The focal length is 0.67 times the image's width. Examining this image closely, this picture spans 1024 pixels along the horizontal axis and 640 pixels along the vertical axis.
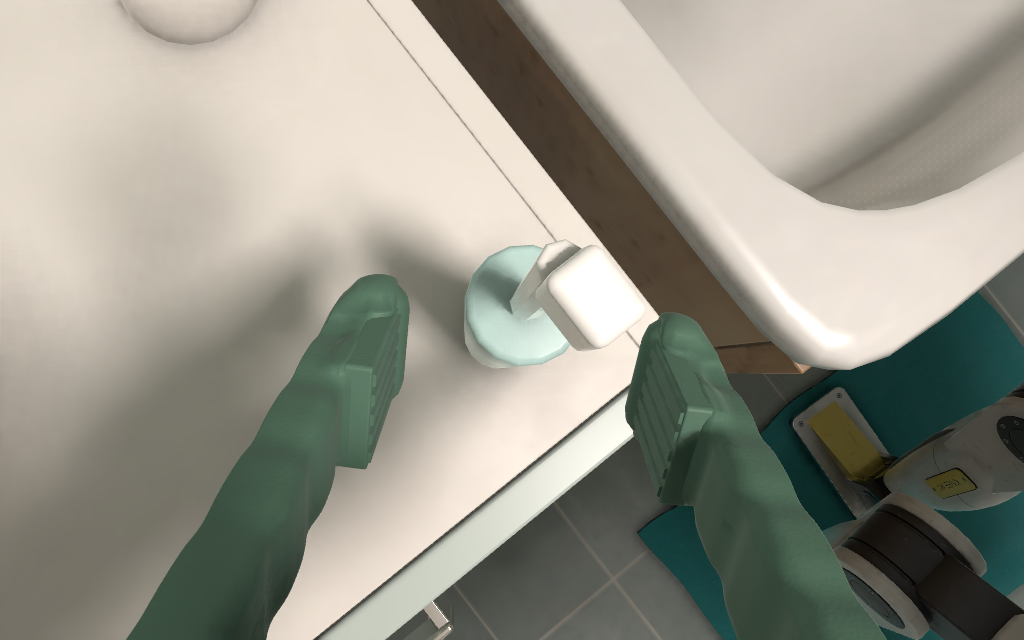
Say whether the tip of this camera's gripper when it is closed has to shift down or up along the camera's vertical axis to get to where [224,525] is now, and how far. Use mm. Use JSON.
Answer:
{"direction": "down", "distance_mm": 20}

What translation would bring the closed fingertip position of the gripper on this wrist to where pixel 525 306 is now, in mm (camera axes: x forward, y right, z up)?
(-40, 0, 12)

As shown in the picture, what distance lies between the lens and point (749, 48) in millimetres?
432

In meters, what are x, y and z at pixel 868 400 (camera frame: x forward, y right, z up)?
(1.141, 0.588, -0.133)

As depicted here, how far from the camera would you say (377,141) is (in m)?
0.294

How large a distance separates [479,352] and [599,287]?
108 mm

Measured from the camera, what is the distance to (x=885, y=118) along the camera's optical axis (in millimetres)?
428

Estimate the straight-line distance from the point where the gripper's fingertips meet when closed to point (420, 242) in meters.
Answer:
0.129

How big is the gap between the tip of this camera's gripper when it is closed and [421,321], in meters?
0.120

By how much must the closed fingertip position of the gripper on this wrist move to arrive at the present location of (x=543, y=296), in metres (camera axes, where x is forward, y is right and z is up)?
(-0.073, 0.002, 0.013)

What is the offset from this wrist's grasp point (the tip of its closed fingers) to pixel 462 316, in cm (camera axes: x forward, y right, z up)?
(11.4, -2.3, 1.1)

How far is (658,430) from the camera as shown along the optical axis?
15.4 centimetres

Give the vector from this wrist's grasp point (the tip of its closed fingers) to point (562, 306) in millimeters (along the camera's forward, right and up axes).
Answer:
(-80, 5, 11)

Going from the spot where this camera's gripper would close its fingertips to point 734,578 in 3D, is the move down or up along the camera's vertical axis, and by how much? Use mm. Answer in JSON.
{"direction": "down", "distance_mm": 35}

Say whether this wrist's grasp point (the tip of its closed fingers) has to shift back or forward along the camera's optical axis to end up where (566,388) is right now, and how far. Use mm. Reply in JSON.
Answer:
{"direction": "forward", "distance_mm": 115}

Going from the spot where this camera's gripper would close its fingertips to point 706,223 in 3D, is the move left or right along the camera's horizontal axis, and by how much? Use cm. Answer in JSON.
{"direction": "right", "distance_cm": 7.7}

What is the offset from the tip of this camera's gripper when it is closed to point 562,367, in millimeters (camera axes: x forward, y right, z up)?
(115, 19, -11)

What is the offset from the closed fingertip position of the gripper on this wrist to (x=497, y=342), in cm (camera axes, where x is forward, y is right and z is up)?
(-1.6, -0.6, 0.4)
